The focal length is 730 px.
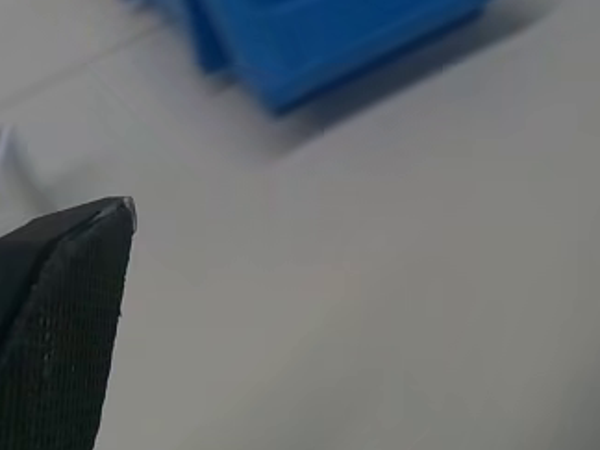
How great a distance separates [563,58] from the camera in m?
0.250

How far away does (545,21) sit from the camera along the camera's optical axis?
266mm

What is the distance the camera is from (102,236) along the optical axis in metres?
0.091

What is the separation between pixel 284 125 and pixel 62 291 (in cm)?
17.8

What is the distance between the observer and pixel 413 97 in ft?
0.814

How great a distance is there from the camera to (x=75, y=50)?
318mm

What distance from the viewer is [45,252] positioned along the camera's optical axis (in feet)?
0.257

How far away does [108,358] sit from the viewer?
95 mm

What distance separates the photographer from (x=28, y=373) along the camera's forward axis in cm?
6.9

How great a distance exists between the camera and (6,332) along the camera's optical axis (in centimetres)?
6.8

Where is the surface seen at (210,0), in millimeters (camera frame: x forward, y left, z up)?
(215, 27, 67)

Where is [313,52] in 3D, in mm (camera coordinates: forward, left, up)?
(222, -4, 53)

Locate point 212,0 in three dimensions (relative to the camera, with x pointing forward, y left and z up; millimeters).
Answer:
(214, 26, 67)
